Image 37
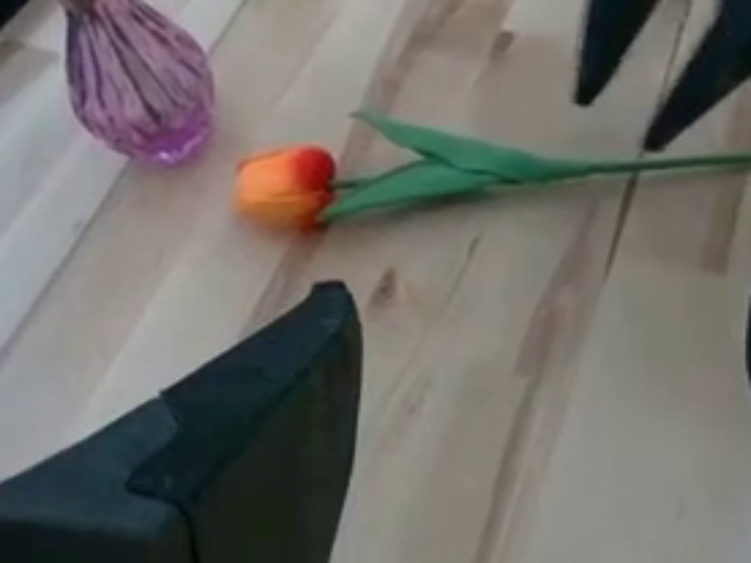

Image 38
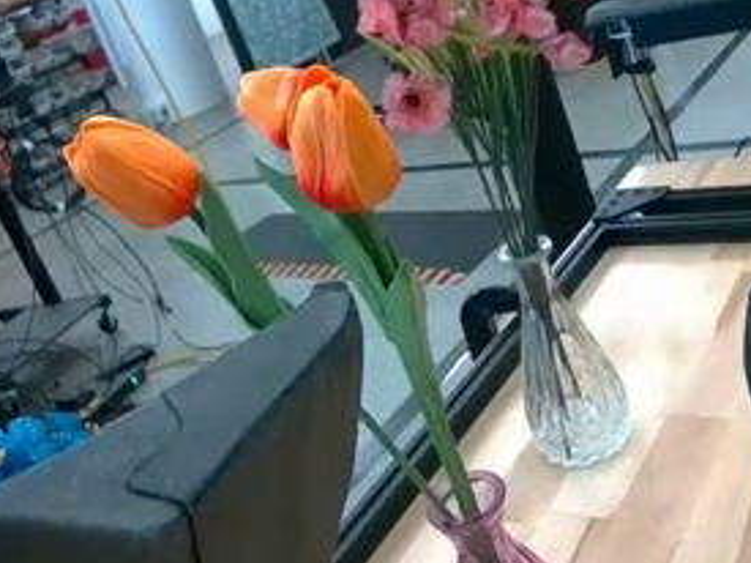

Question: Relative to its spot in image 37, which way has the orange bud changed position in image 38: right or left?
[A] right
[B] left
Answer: [B] left

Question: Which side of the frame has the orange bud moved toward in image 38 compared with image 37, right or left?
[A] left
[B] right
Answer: [A] left

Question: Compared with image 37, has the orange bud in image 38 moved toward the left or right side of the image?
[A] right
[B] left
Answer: [B] left

